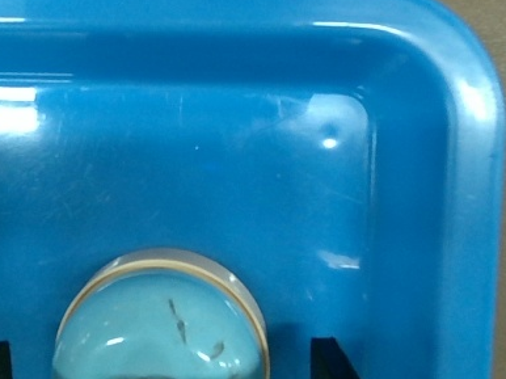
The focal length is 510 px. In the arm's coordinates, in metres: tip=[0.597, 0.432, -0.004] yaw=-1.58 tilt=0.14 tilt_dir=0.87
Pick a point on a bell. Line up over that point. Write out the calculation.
Bell: at (161, 366)
Going straight down, the gripper lands at: (160, 348)
Gap right in the image ~ 0.006 m
Gap up in the image ~ 0.010 m (measured in the arm's xy plane; from this camera angle, the point appears below the landing spot)
Image right, in the arm's axes = (cos(yaw), sin(yaw)) = (cos(-1.58), sin(-1.58)) = (-0.009, -1.000)
Image up, in the arm's axes = (-sin(yaw), cos(yaw)) = (1.000, -0.009)
Move = gap right * image right + gap up * image up = 0.006 * (-0.009, -1.000) + 0.010 * (1.000, -0.009) = (0.010, -0.006) m
New position = tip + move = (0.597, 0.432) + (0.010, -0.006) = (0.607, 0.426) m
Length of the move = sqrt(0.010**2 + (-0.006)**2) = 0.012 m
Already lined up (within 0.02 m)? 0.012 < 0.02, so yes
